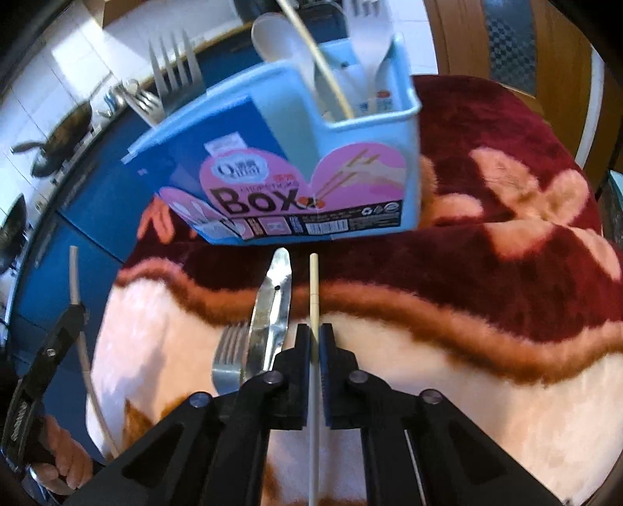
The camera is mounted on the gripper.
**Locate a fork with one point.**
(230,358)

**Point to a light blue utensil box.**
(296,167)

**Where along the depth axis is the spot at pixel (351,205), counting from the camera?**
0.131 m

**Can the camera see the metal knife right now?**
yes

